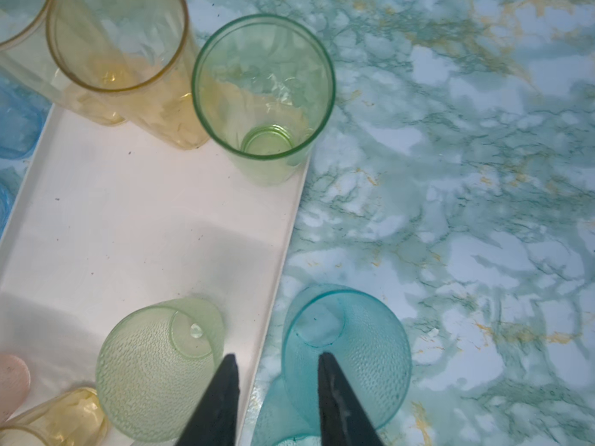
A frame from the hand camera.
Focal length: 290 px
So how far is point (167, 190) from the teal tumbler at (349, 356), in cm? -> 22.0 centimetres
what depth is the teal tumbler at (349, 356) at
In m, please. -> 0.187 metres
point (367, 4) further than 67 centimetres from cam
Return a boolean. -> false
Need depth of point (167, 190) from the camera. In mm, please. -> 285 millimetres
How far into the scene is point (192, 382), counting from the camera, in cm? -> 18.7 centimetres
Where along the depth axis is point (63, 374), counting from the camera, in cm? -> 26.0 centimetres
